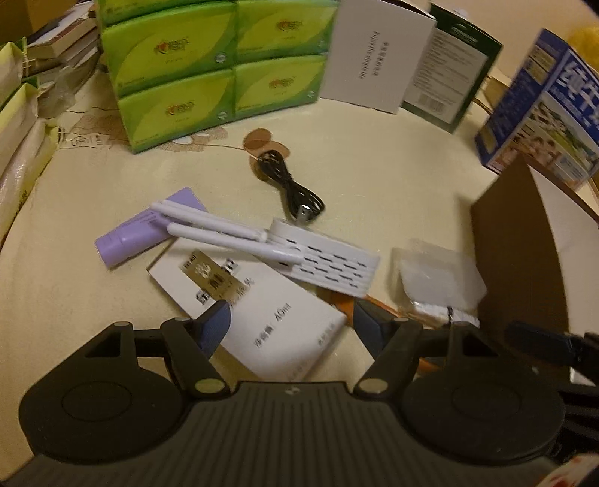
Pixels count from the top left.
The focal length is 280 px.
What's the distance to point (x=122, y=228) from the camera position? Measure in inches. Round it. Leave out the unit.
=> 8
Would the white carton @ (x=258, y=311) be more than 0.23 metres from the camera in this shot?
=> No.
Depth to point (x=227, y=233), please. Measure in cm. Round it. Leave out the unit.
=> 20
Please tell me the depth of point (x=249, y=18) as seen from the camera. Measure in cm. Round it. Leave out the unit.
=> 22
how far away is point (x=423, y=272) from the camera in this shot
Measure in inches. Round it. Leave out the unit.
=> 10
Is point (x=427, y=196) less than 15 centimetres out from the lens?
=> No.
